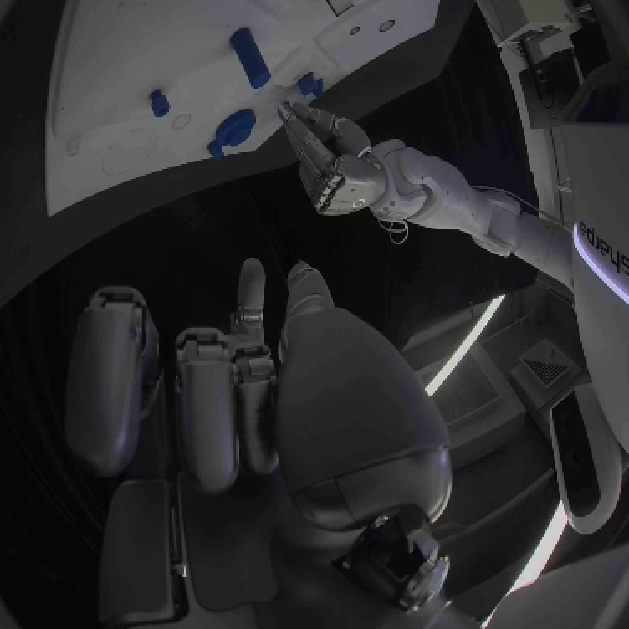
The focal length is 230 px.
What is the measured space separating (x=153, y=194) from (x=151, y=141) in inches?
5.49

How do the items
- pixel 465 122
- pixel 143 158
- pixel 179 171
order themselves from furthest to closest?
pixel 465 122 > pixel 179 171 > pixel 143 158

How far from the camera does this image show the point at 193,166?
0.299m

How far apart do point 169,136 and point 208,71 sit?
0.292ft

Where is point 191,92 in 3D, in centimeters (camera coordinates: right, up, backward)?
(-10.7, 16.2, -14.5)

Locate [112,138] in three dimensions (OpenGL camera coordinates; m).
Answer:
(-0.172, 0.125, -0.121)

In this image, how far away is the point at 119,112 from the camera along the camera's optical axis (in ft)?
0.311

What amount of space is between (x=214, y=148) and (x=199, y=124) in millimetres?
60

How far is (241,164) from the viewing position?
0.457 metres

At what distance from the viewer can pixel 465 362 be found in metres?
2.610

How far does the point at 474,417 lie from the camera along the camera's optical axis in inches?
78.66

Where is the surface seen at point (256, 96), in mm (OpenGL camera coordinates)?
(-67, 220, -225)

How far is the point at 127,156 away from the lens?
0.517ft

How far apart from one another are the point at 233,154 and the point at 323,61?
9.03 inches

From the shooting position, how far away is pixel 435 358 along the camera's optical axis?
2855 millimetres

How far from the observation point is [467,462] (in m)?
2.224

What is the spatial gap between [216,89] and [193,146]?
0.329 feet

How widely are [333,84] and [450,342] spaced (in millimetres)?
3251

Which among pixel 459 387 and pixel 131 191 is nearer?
pixel 131 191

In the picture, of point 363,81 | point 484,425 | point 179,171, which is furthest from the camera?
point 484,425

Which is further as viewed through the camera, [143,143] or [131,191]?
[131,191]

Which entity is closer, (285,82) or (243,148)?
(285,82)

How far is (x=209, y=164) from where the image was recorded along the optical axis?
13.36 inches
